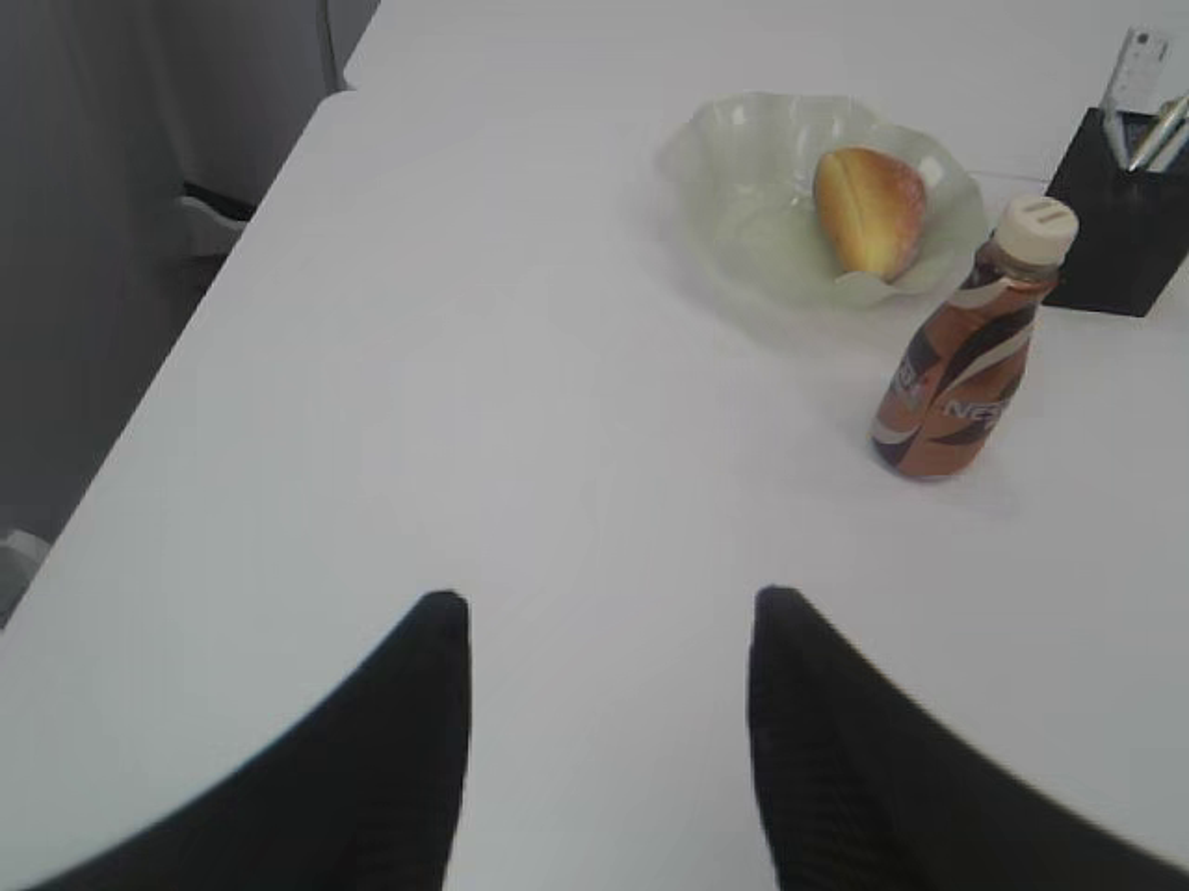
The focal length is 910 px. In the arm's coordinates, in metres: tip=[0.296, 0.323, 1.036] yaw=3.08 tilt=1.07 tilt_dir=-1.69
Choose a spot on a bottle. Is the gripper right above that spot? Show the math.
Bottle: at (965, 342)
Going straight down, the gripper lands: below the picture
Error right in the picture: about 0.195 m
Error up in the picture: about 0.262 m
Picture right, in the arm's axes = (cos(yaw), sin(yaw)) = (cos(3.08), sin(3.08)) = (-0.998, 0.062)
Picture up, in the arm's axes = (-sin(yaw), cos(yaw)) = (-0.062, -0.998)
Move = error right * picture right + error up * picture up = 0.195 * (-0.998, 0.062) + 0.262 * (-0.062, -0.998) = (-0.211, -0.249) m
Goal = tip + move = (0.296, 0.323) + (-0.211, -0.249) = (0.085, 0.074) m
Distance to move = sqrt((-0.211)^2 + (-0.249)^2) = 0.326 m
Lined up (within 0.02 m)? 0.326 >= 0.02, so no
